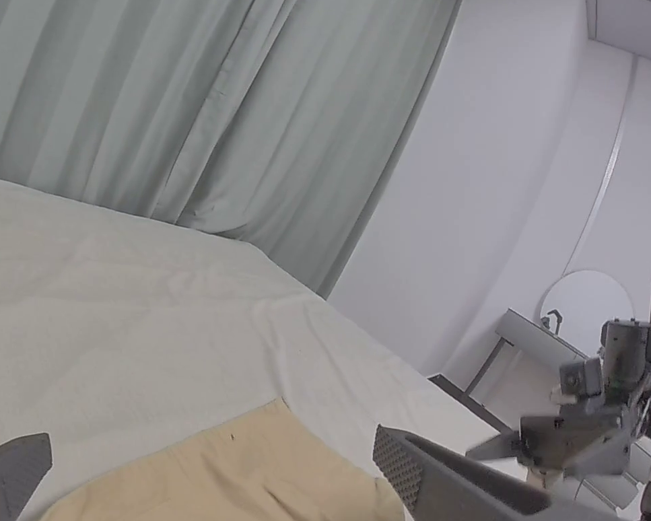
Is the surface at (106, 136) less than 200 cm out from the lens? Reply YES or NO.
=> YES
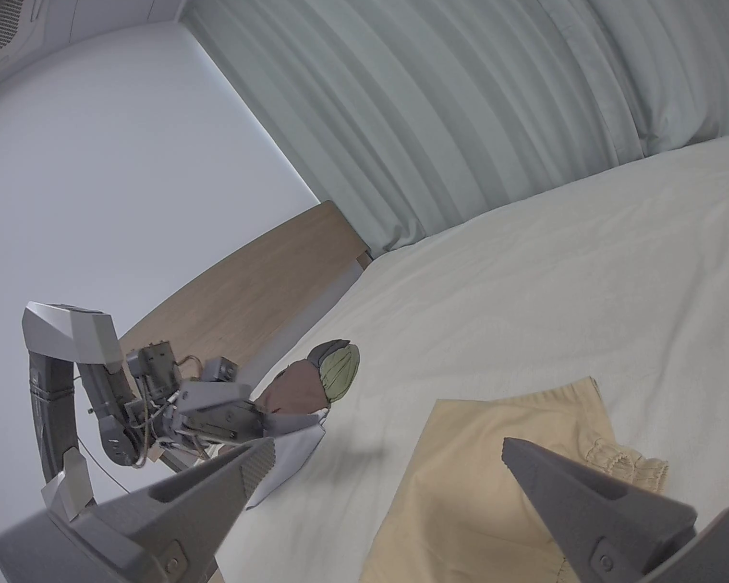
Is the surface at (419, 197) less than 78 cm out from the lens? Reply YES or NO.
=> NO
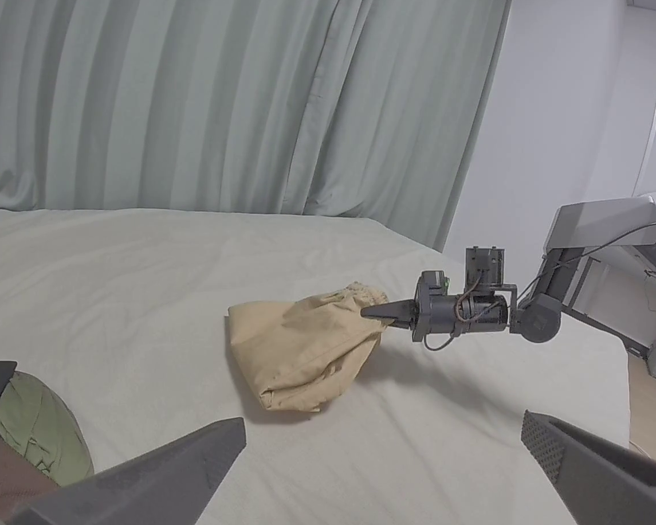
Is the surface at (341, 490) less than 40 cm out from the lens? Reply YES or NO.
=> YES
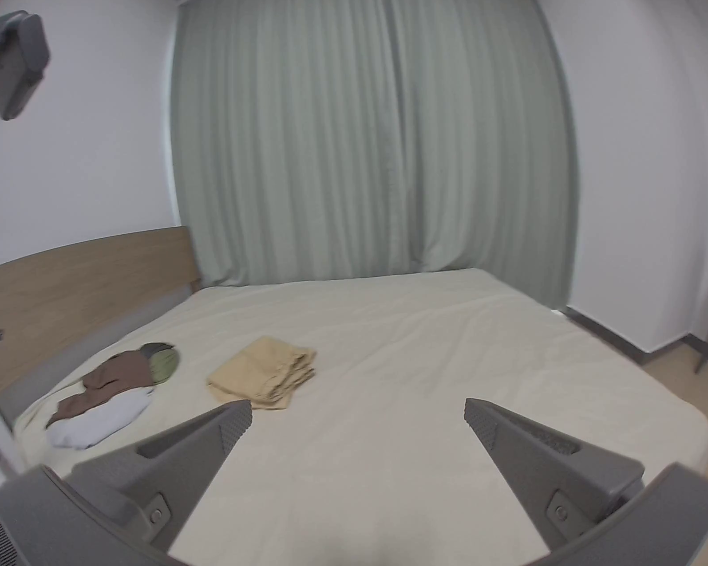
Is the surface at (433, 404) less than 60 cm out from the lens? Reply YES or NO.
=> YES
